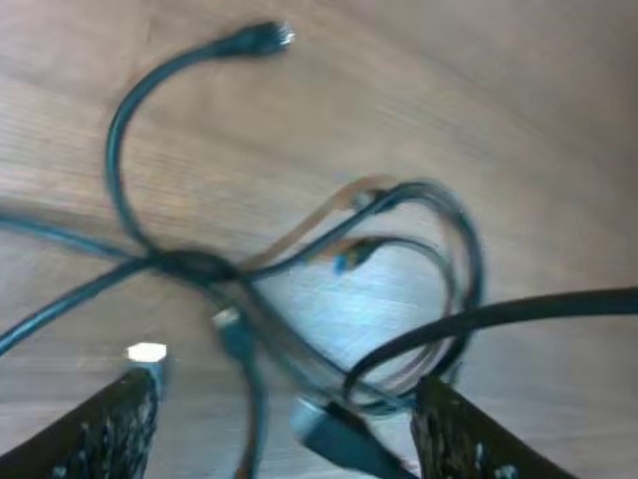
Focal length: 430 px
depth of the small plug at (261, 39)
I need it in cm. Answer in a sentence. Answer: From the lens, the small plug at (261, 39) is about 23.3 cm away.
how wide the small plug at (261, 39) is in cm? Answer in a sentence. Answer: For the small plug at (261, 39), the width is 1.7 cm.
